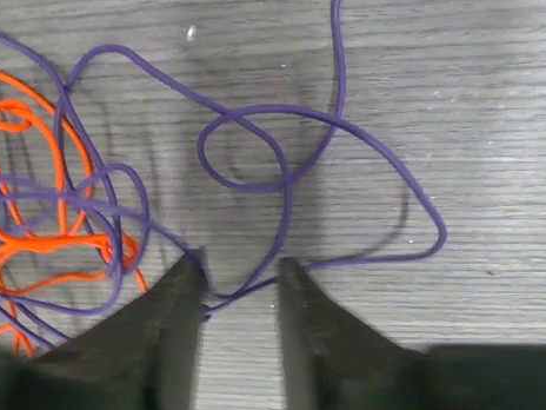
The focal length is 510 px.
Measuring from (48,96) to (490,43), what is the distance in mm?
122

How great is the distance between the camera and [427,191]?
14.7cm

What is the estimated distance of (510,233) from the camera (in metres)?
0.149

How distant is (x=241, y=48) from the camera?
0.137 m

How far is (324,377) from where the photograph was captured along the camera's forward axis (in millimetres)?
61

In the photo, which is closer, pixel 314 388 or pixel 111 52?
pixel 314 388

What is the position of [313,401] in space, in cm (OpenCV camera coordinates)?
(0.5, 2.6, 6.7)

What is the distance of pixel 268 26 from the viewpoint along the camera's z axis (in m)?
0.135

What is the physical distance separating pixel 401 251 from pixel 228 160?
0.191 ft

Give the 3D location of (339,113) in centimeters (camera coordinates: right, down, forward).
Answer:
(1.8, -2.5, 14.1)

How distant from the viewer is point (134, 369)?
65mm

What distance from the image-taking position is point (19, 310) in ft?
0.559

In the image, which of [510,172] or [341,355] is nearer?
[341,355]

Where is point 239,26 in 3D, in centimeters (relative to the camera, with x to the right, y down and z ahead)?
(-0.9, -4.8, 13.5)

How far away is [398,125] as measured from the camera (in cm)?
14.1

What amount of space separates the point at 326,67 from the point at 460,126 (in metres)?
0.040

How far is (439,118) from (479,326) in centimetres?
6.7

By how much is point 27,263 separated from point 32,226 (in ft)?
0.048

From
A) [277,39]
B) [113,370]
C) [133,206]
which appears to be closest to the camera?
[113,370]

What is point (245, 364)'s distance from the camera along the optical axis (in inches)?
6.81

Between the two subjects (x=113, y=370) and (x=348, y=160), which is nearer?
(x=113, y=370)

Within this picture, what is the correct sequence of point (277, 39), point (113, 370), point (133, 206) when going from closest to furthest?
point (113, 370) < point (277, 39) < point (133, 206)

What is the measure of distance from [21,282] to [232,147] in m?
0.089
